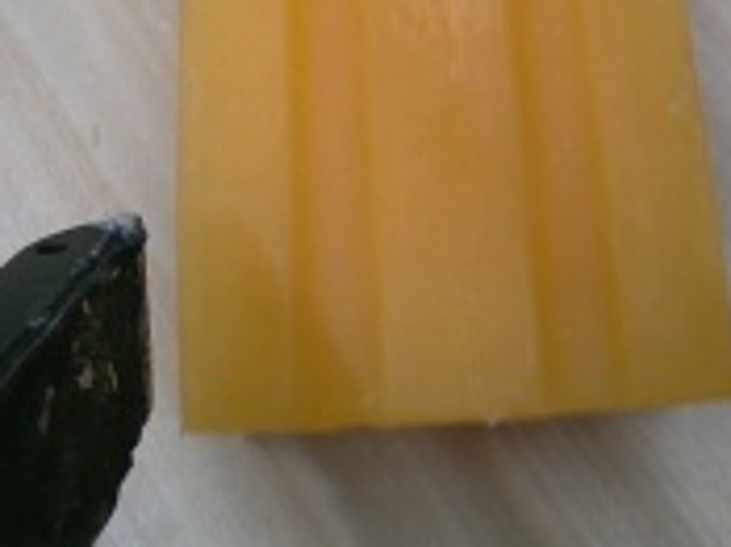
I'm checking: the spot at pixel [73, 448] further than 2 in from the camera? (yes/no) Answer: Yes.
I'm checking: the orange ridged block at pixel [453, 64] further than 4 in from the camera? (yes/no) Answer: Yes.
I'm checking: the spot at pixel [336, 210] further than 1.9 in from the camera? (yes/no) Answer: Yes.
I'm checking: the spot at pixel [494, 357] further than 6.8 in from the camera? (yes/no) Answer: No.
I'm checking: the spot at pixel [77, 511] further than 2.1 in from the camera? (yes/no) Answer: Yes.
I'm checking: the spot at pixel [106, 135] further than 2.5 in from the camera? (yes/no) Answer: Yes.
